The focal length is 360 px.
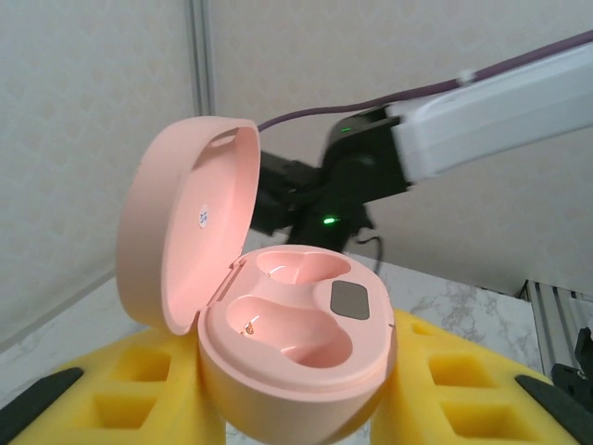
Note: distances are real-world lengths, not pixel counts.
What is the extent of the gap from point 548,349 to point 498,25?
499 mm

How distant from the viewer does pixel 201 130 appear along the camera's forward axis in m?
0.059

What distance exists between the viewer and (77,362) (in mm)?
62

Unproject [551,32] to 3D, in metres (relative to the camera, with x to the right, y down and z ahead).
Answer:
(0.375, -0.275, 0.521)

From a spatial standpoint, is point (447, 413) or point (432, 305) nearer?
point (447, 413)

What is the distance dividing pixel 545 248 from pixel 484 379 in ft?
2.411

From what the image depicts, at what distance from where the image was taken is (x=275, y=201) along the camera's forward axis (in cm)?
31.5

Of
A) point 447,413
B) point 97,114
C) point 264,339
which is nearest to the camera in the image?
point 447,413

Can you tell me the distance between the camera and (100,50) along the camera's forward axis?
0.566 metres

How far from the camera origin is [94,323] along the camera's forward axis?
56.0cm

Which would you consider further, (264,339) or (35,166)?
(35,166)

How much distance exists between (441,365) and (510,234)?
71.2cm

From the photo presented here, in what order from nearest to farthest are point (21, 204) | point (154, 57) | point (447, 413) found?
point (447, 413) < point (21, 204) < point (154, 57)

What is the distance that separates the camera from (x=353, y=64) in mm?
657

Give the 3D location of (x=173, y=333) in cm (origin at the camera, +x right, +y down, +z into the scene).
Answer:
(-2.1, 1.9, 6.3)

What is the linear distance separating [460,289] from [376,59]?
444 millimetres

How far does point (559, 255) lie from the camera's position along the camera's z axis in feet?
2.140

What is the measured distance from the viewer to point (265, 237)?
0.796m

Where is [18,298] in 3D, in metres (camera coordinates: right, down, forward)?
(-0.423, 0.118, 0.548)

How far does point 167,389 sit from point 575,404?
6.1cm

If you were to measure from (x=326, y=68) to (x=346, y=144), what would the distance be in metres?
0.469

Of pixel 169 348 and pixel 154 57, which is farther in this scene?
pixel 154 57

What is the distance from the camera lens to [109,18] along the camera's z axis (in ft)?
1.858
